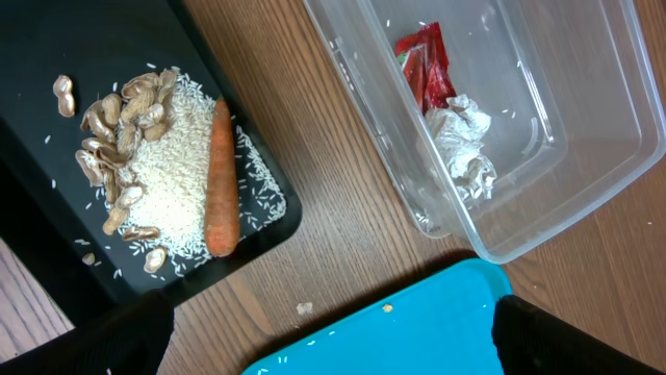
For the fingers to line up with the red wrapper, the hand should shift 3 inches right.
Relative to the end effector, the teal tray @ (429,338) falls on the right.
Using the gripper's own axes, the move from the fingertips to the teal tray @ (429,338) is 4 inches right, 9 inches down and 7 inches forward.
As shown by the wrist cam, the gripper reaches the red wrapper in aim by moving up.
